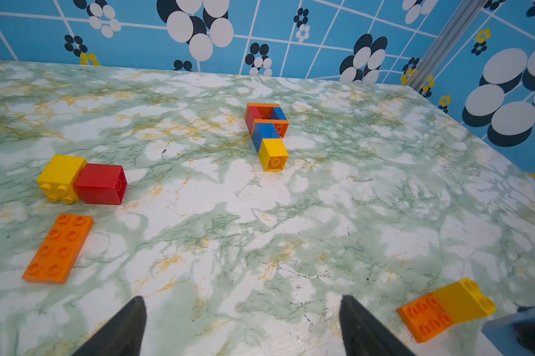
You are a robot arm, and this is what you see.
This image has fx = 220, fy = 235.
From the camera's view, if the gripper moved a little leftward, would the space between it and the loose yellow cube brick @ column 62, row 176 get larger or smaller? Answer: smaller
If someone blew on the loose yellow cube brick @ column 62, row 176 from the side facing away from the middle of the photo, which way would it drift in the image, left or right? Answer: right
